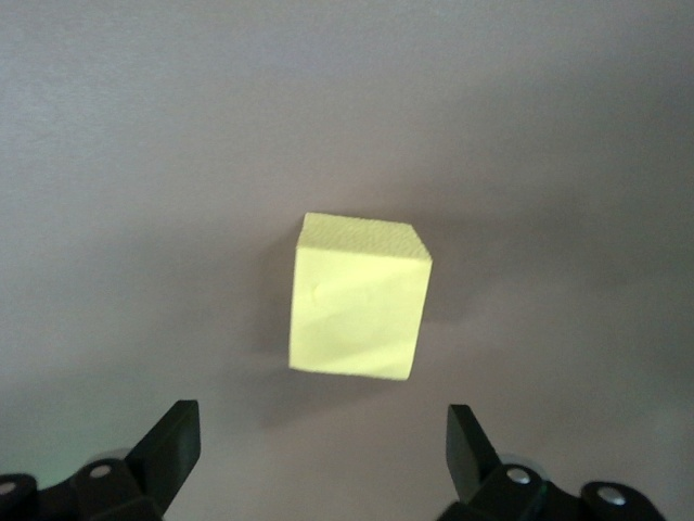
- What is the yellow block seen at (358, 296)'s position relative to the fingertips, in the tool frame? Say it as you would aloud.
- fourteen millimetres to the right, forty-six millimetres up, twenty-six millimetres forward
